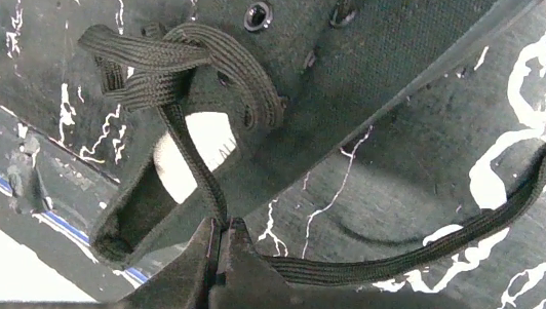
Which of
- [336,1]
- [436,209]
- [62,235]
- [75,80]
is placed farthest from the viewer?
[62,235]

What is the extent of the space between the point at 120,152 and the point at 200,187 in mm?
121

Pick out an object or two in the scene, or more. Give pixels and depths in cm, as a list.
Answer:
- black shoe (426,15): 12.7 cm

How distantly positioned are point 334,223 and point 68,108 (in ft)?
0.548

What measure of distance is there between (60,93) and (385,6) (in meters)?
0.200

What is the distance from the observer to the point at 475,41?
147 millimetres

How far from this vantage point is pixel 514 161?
167 millimetres

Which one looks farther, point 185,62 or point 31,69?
point 31,69

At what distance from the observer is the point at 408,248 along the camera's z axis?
0.200 metres

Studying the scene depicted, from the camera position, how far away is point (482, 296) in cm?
19.5

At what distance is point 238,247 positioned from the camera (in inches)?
4.31

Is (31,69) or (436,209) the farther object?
(31,69)

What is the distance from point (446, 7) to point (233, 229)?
0.084m

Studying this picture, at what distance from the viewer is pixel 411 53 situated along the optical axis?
13.4 cm

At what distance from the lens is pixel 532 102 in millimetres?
157

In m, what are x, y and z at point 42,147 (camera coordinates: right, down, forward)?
(-0.153, -0.005, 0.285)

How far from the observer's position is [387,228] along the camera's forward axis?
0.656 feet

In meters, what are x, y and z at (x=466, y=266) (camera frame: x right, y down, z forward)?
(0.082, 0.048, 0.192)
